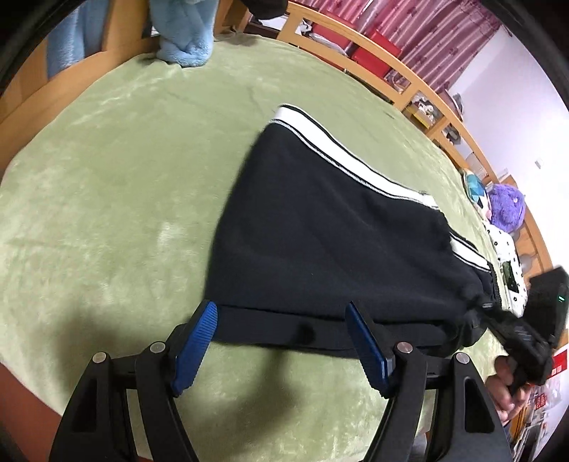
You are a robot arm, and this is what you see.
Tell me the distance between the camera and pixel (426, 101). Answer in cm. Answer: 139.6cm.
Tell me the distance between the camera and pixel (329, 124). Answer in cm. Answer: 39.8cm.
Tell me the distance between the camera and pixel (340, 114). Answer in cm. Answer: 45.8cm.
